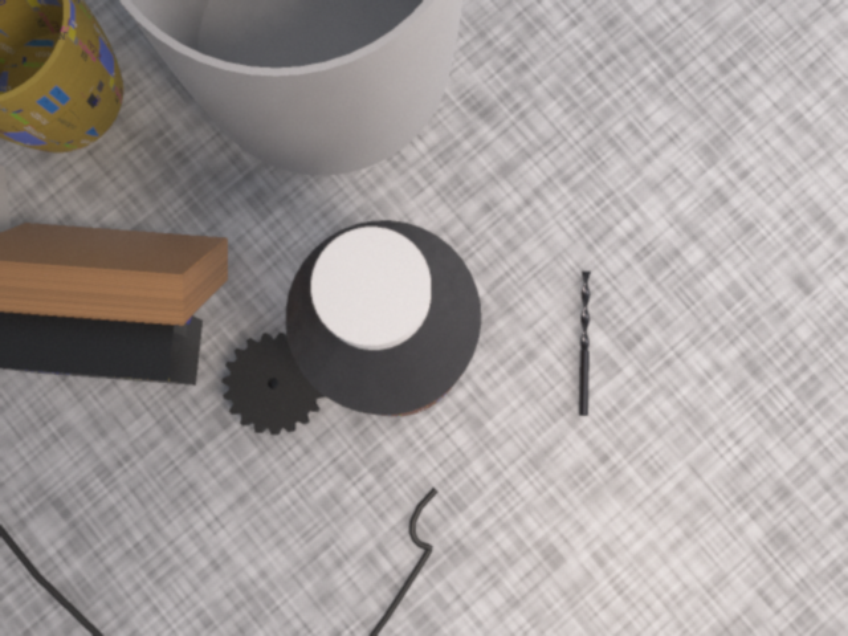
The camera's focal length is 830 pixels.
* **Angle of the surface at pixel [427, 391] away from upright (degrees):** 25
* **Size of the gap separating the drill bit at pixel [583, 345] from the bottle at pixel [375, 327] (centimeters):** 6
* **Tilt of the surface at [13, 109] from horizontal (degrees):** 90
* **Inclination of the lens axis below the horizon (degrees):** 83
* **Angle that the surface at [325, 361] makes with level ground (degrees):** 65
